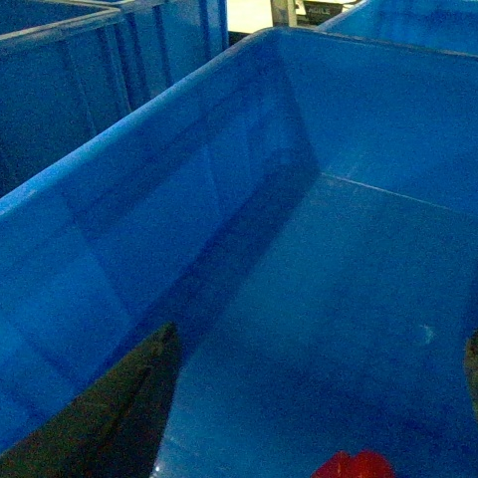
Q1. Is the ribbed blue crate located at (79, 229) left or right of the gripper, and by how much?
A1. 14 cm left

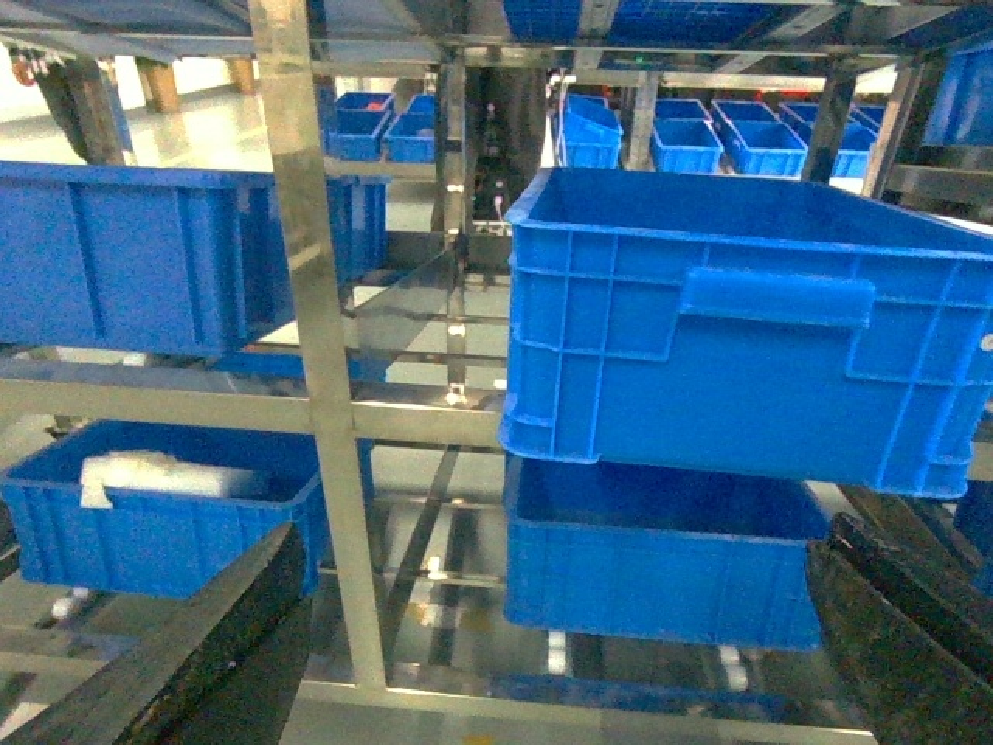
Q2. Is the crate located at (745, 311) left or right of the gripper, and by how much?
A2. 13 cm right

